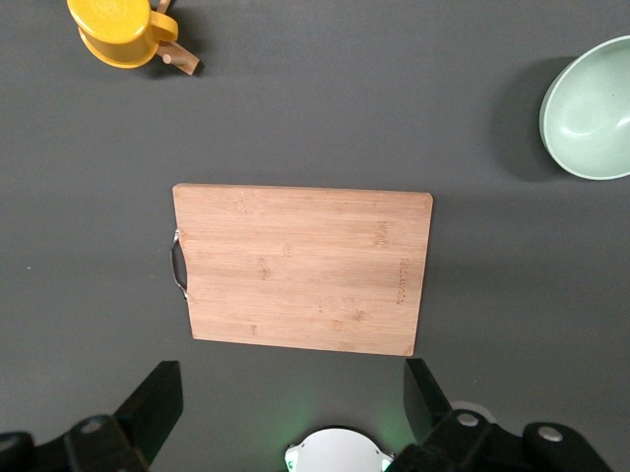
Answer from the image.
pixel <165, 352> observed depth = 60.9 centimeters
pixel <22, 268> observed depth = 58.1 centimeters
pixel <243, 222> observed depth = 49.9 centimeters
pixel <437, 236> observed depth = 49.1 centimeters
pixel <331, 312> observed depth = 53.4 centimeters
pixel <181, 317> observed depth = 58.0 centimeters
